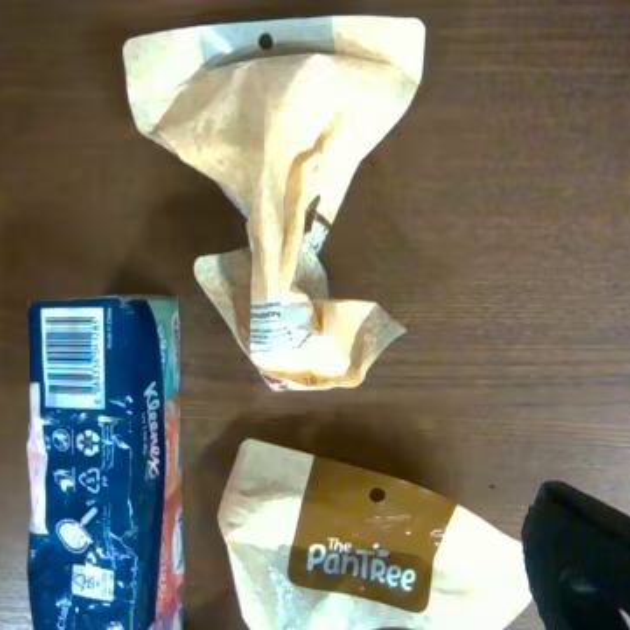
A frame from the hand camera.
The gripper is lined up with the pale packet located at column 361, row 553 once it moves 2 inches right and 6 inches down.
